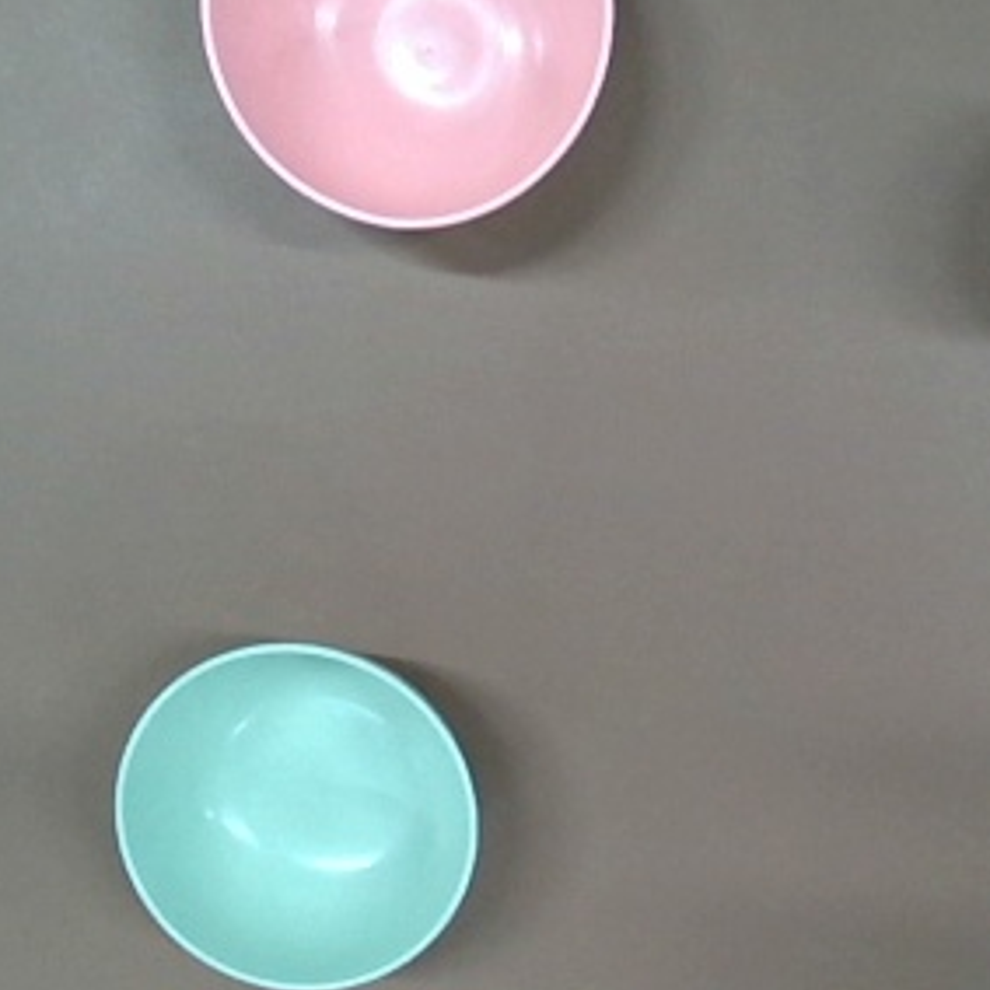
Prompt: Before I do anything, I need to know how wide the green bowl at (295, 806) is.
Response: 13.5 centimeters

